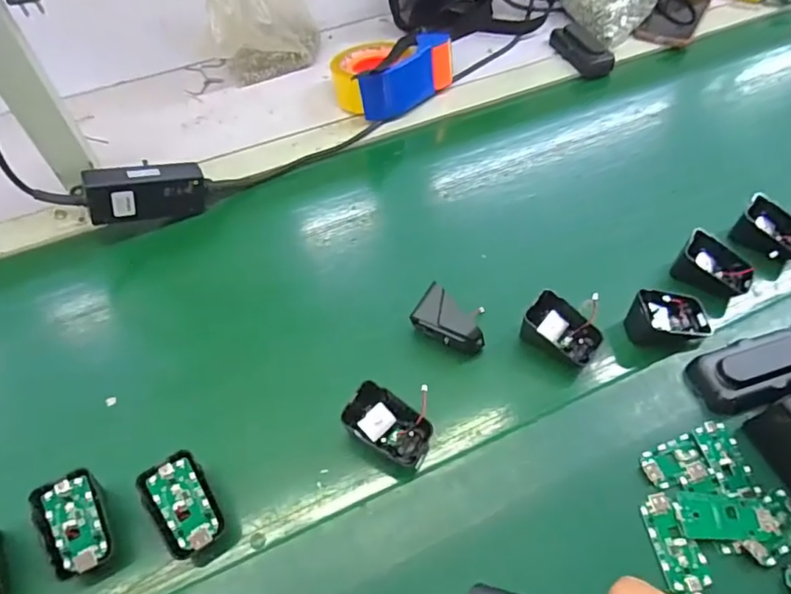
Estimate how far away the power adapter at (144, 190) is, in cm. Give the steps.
Endpoints: (85, 198), (206, 188)
Actual size ≈ 13.0 cm
Size in the image = √((206 − 85)² + (198 − 188)²) = 121 px
Focal length ≈ 530 px
Depth = focal length × actual size ÷ size in the image = 530 × 13.0 ÷ 121 = 56.9 cm
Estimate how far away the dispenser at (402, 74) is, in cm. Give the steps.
Endpoints: (334, 91), (452, 66)
Actual size ≈ 15.9 cm
Size in the image = √((452 − 334)² + (91 − 66)²) = 121 px
Depth = focal length × actual size ÷ size in the image = 530 × 15.9 ÷ 121 = 69.6 cm
